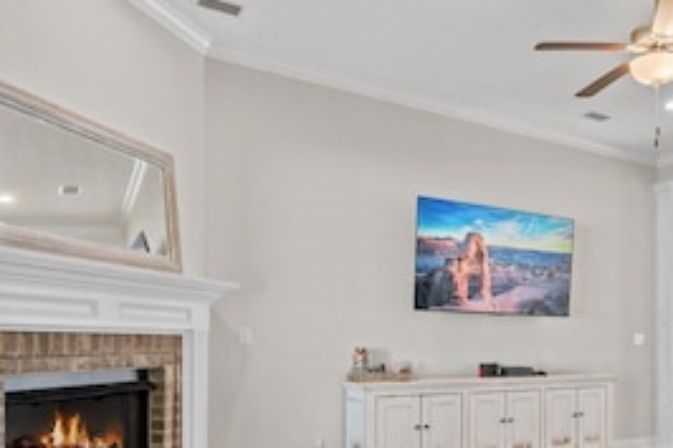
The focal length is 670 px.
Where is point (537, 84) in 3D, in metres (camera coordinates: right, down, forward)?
(1.60, -1.09, 5.28)

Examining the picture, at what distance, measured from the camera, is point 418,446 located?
192 inches

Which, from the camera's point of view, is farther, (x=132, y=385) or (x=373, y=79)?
(x=373, y=79)

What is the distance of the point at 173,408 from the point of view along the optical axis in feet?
14.0

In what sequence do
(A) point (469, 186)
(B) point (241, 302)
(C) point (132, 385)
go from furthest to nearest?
(A) point (469, 186), (B) point (241, 302), (C) point (132, 385)

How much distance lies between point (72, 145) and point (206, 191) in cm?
116

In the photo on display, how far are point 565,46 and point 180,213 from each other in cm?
255

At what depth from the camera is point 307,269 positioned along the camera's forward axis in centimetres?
522

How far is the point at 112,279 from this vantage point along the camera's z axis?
379 centimetres

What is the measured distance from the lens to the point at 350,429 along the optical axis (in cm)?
502

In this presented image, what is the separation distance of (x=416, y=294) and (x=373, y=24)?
2.07 m

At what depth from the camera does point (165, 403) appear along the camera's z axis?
4256 millimetres

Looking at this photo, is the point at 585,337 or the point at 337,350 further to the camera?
the point at 585,337

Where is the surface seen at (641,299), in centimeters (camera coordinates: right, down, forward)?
(323, 77, 656)

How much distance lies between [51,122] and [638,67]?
289 cm

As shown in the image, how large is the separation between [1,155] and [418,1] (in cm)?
234

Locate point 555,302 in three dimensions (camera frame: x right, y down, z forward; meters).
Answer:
(2.06, 0.72, 6.00)

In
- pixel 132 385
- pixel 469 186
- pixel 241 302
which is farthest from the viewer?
pixel 469 186

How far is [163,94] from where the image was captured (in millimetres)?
4621

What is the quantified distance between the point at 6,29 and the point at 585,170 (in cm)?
478

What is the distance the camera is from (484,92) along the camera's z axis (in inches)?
218

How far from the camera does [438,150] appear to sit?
19.1 feet
